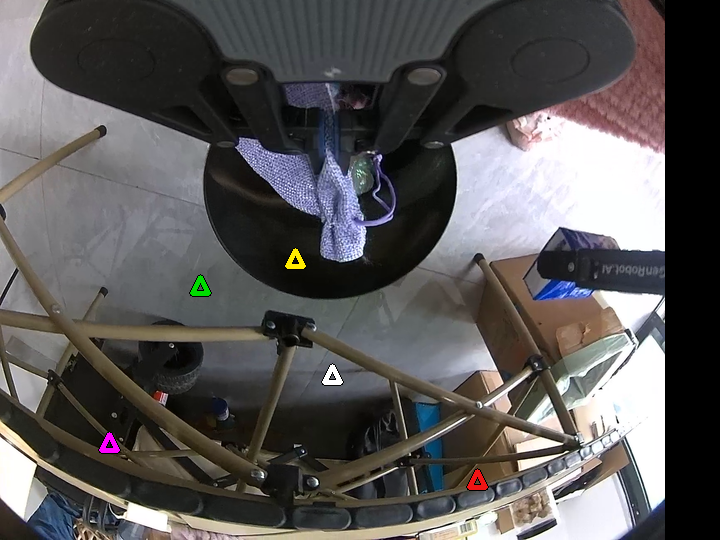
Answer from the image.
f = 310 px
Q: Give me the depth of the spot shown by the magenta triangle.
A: About 35.9 centimeters
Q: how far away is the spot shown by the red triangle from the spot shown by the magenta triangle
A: About 93.7 centimeters
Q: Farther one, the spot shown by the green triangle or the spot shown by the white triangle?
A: The spot shown by the white triangle
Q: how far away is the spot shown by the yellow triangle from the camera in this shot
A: About 34.0 centimeters
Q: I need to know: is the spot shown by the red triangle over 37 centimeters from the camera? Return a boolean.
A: True
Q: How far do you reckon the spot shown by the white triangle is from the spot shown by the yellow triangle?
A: About 62.0 centimeters
